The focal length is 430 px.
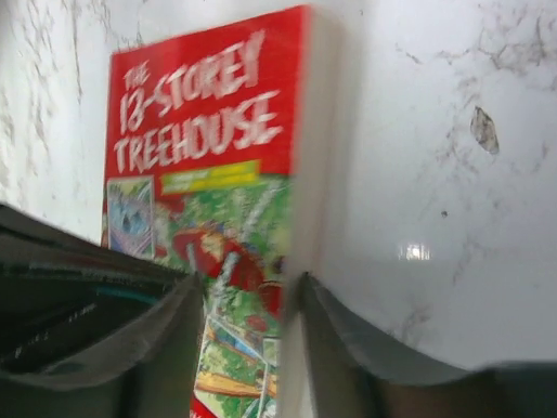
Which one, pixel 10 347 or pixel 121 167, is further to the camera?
pixel 121 167

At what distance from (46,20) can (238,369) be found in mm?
295

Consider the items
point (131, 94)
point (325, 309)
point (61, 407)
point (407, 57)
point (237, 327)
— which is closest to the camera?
point (61, 407)

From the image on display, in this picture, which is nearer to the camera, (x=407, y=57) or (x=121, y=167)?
(x=407, y=57)

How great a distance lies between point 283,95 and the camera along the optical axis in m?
0.139

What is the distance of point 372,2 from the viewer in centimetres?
14.0

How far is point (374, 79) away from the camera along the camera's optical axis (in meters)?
0.140

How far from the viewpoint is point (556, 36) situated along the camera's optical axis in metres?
0.108

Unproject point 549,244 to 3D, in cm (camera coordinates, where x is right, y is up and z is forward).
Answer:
(6.8, -0.9, 10.9)

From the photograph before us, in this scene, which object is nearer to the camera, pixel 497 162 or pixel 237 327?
pixel 497 162

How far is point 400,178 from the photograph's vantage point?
0.439ft

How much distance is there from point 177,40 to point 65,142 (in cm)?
15.7

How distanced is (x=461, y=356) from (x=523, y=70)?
0.079 meters

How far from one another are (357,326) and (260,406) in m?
0.075

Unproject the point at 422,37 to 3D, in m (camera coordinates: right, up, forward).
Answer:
(0.043, 0.051, 0.130)

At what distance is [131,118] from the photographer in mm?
195

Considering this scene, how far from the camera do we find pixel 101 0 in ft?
0.828

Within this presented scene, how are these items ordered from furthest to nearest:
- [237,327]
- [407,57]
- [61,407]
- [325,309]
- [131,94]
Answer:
[131,94], [237,327], [407,57], [325,309], [61,407]

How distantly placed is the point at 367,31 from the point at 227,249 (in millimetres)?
88

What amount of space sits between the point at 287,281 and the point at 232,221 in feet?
0.099

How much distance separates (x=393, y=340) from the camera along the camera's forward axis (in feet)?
0.292

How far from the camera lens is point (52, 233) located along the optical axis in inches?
5.64

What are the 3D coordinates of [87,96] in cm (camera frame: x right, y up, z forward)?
(-12.2, 7.2, 26.7)
